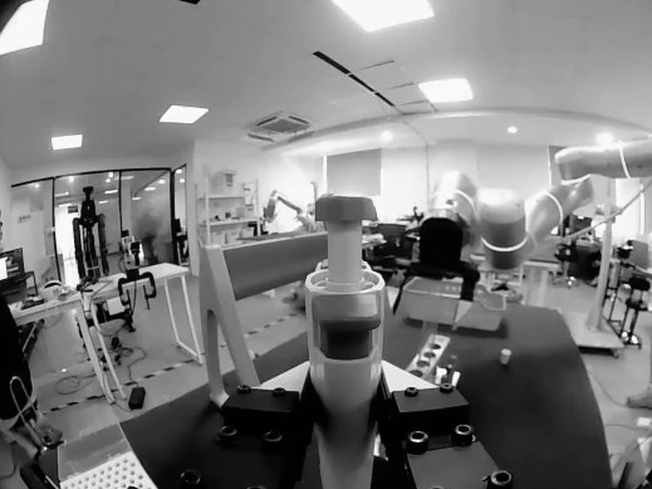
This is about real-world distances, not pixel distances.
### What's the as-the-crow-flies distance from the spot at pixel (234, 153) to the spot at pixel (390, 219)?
Taking depth into account, the spot at pixel (234, 153) and the spot at pixel (390, 219) are 3.64 meters apart.

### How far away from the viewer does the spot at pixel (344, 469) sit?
The spot at pixel (344, 469) appears at a camera distance of 0.09 meters.

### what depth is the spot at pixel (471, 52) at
Looking through the camera, the spot at pixel (471, 52) is about 1.75 meters away.

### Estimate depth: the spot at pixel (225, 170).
The z-distance from the camera to the spot at pixel (225, 170) is 4.84 meters.

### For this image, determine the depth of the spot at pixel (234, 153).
Relative to the camera, the spot at pixel (234, 153) sits at a depth of 4.99 meters.

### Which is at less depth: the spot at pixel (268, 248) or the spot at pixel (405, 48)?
Weighing the spot at pixel (268, 248) against the spot at pixel (405, 48) for camera distance, the nearer is the spot at pixel (268, 248).

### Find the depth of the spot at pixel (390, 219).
The z-distance from the camera to the spot at pixel (390, 219) is 5.85 meters.

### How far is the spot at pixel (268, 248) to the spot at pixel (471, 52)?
The direct distance between the spot at pixel (268, 248) and the spot at pixel (471, 52) works out to 2.71 meters.

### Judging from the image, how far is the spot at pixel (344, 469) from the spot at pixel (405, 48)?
distance from the spot at pixel (344, 469) to the spot at pixel (405, 48) is roughly 2.78 meters

